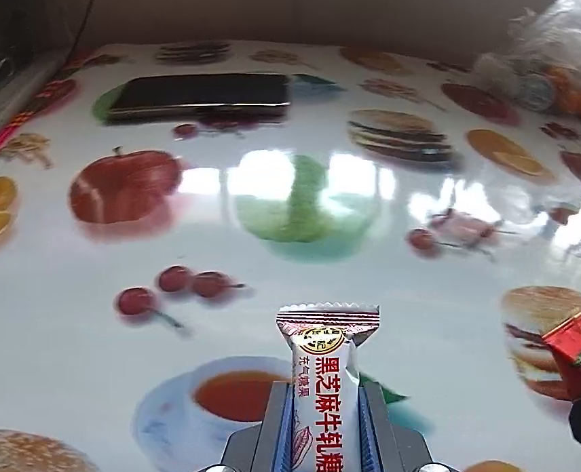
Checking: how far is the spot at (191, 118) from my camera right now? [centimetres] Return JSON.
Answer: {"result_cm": 34.4}
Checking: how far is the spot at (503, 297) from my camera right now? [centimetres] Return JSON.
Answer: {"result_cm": 22.6}
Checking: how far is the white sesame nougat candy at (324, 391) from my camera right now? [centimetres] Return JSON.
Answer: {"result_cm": 10.8}
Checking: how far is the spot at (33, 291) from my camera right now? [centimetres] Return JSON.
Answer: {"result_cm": 20.9}
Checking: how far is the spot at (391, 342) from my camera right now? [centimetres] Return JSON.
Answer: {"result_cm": 20.2}
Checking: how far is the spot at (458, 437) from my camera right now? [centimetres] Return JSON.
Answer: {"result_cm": 16.5}
